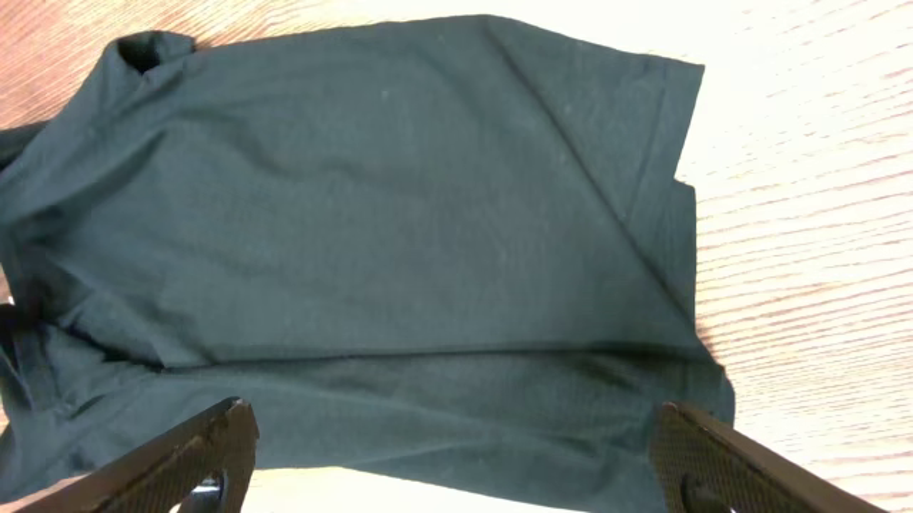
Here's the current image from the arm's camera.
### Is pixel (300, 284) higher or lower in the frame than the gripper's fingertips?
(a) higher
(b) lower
a

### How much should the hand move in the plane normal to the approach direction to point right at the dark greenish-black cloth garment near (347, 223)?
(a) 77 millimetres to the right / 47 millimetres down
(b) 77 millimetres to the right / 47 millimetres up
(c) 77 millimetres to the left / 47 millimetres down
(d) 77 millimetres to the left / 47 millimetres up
c

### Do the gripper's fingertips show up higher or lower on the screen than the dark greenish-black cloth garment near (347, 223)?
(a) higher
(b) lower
b

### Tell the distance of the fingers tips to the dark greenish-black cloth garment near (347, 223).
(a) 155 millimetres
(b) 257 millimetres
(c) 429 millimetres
b

